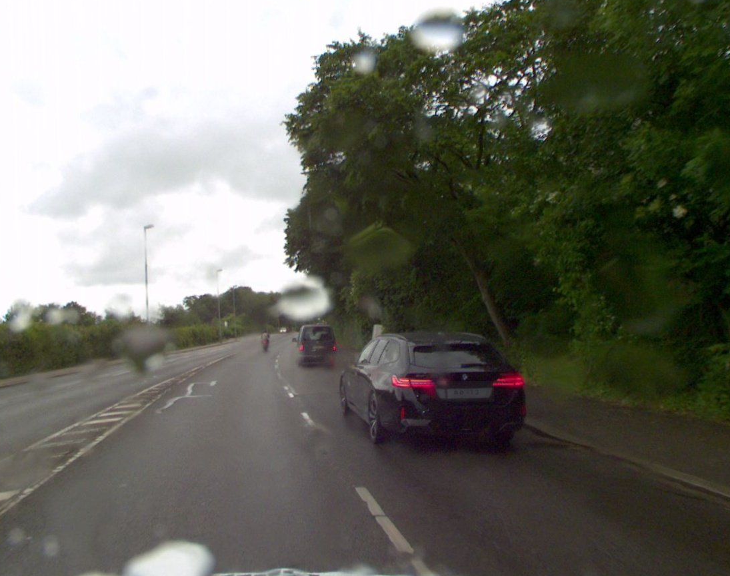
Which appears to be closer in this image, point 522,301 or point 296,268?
point 522,301

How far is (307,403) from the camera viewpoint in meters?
13.3

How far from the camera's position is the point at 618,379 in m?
13.0

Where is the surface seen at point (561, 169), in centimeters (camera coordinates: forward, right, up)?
(1633, 439, 270)

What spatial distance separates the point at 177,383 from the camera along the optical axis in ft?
59.5

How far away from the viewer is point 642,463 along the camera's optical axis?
7.58 meters

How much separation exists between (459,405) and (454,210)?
13.2 metres

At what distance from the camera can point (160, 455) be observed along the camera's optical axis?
767cm

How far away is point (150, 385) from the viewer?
58.1ft

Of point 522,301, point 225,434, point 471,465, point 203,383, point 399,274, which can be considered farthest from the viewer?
point 399,274

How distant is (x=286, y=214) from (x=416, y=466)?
44722mm

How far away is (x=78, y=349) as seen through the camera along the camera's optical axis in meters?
36.2

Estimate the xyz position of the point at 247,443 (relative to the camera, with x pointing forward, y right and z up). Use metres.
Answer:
(8.50, -1.64, -2.08)

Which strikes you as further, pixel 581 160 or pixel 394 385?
pixel 581 160

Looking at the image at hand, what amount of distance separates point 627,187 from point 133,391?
11792 millimetres

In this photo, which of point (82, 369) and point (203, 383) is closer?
point (203, 383)

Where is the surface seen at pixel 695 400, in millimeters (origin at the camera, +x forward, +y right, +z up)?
(10674, 4845, -1716)

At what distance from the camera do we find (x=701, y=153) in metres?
9.27

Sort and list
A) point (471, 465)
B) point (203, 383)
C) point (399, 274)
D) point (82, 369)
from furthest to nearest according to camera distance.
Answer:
point (82, 369)
point (399, 274)
point (203, 383)
point (471, 465)

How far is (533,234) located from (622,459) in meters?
6.93

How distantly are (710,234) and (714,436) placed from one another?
3.35m

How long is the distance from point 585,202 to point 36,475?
914cm

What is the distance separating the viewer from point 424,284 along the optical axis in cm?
2401
